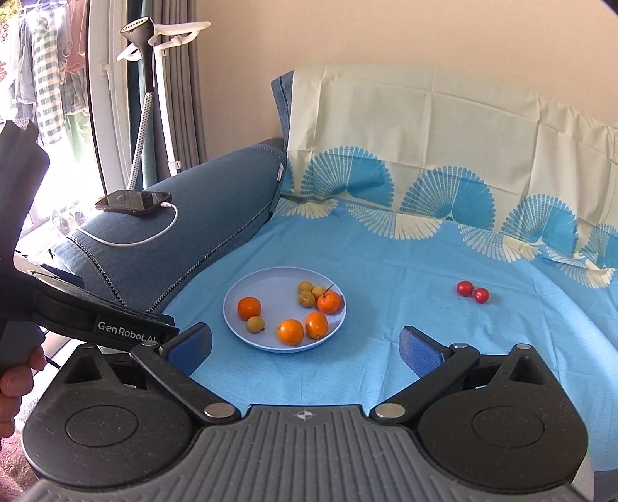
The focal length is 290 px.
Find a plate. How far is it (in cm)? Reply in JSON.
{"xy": [273, 286], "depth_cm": 52.0}
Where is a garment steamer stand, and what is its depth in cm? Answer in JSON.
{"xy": [142, 39], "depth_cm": 57.3}
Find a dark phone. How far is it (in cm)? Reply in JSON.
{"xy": [134, 202], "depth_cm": 45.0}
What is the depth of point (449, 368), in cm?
7.4
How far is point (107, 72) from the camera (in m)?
0.766
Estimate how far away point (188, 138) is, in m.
1.035
